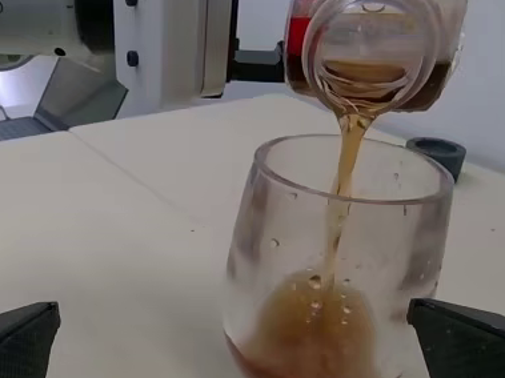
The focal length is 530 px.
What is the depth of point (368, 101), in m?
0.155
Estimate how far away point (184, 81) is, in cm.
17.3
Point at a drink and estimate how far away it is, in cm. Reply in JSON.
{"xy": [305, 356], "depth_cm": 17.0}
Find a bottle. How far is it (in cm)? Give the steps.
Position in the image: (373, 28)
Endpoints: (287, 36), (460, 42)
Size in the image = sqrt((460 - 287)^2 + (42 - 36)^2) = 173 px
Actual size ≈ 4.9 cm
Distance = focal length * actual size / size in the image = 530 * 4.9 / 173 = 15.0 cm
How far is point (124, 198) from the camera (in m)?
0.520
